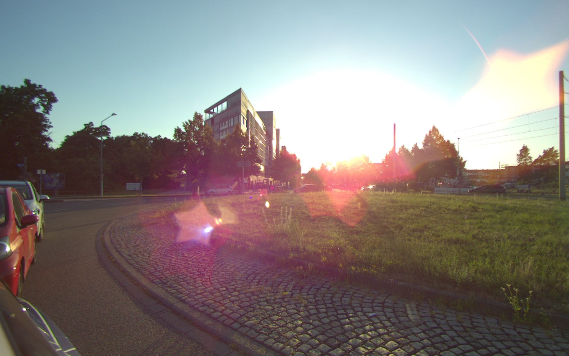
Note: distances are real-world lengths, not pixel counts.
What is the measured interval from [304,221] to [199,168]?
140ft

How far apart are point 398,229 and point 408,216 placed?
2.38 meters

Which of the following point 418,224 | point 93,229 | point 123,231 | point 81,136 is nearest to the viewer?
point 418,224

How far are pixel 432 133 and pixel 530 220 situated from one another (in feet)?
223

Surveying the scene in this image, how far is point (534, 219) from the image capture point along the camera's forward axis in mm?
8286

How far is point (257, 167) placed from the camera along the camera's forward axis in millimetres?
56295

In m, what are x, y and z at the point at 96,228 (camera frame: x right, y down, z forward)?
(-6.13, 1.67, 9.85)

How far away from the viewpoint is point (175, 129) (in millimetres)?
49159

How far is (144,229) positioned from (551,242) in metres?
9.58

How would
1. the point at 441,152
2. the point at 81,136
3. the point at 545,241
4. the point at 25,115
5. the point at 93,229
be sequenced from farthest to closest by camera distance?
the point at 441,152 > the point at 81,136 > the point at 25,115 > the point at 93,229 > the point at 545,241

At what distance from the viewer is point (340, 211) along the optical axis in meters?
11.2

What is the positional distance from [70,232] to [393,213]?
10557 mm

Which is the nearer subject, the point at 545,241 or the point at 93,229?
the point at 545,241

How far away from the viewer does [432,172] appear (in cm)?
6829

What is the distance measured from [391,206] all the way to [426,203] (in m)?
1.72

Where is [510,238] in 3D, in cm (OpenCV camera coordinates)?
(461, 119, 591)

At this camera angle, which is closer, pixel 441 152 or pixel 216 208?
pixel 216 208

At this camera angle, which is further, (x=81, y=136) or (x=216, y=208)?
(x=81, y=136)

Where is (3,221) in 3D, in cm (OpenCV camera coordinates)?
(-352, 55, 376)

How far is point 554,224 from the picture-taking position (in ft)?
23.9

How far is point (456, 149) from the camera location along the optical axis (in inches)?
2605

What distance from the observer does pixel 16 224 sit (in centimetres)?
404

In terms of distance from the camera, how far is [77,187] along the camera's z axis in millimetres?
49492
